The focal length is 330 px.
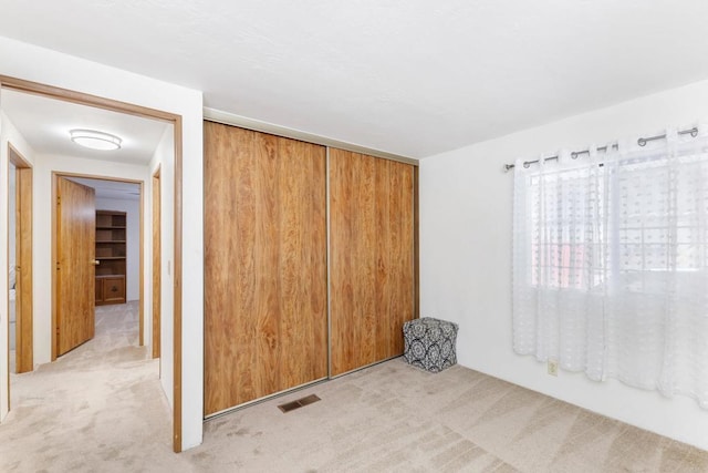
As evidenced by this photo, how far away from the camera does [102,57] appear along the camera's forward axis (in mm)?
1774

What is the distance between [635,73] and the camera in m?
1.96

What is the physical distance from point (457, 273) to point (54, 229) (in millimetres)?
4386

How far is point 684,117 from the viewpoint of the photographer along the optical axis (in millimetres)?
2125

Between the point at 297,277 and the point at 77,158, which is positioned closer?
the point at 297,277

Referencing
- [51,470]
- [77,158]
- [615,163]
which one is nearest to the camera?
[51,470]

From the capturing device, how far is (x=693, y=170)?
206cm

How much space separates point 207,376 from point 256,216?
125cm

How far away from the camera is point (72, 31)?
1.56 m

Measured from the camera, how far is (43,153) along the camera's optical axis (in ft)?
11.6

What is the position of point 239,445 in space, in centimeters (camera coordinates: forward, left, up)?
(212, 73, -133)

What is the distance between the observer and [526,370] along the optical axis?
2943 mm

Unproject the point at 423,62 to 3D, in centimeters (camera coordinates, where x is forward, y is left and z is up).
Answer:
(182, -38, 95)

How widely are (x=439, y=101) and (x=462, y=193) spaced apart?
1361 mm

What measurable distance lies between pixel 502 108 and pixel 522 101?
144mm

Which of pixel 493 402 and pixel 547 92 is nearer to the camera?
pixel 547 92

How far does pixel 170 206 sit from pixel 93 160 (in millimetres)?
2238

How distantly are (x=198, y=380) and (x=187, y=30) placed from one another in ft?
6.63

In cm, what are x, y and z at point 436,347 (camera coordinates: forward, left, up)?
(331, -82, -110)

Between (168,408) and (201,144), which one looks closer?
(201,144)

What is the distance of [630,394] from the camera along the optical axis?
91.9 inches

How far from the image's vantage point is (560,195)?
265 cm

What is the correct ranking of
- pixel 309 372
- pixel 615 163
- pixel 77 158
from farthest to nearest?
1. pixel 77 158
2. pixel 309 372
3. pixel 615 163
